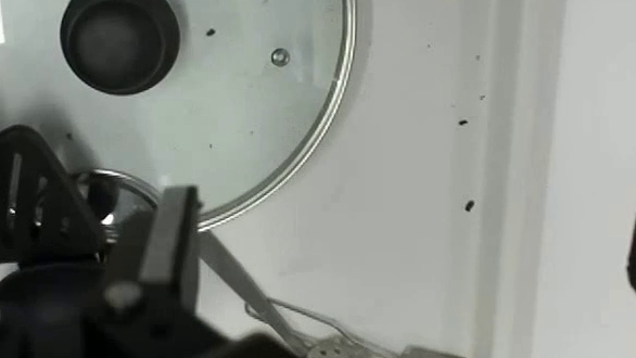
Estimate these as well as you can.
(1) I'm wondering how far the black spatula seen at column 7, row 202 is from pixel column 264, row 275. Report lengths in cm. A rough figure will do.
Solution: 15 cm.
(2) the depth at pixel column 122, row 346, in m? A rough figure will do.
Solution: 0.11 m.
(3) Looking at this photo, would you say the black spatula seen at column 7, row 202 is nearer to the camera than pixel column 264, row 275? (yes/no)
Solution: Yes.
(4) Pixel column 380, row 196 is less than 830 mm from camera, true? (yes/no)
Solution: Yes.
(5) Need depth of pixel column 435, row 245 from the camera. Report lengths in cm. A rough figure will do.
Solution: 48 cm.
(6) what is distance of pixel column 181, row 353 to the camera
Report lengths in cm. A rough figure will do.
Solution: 10 cm.
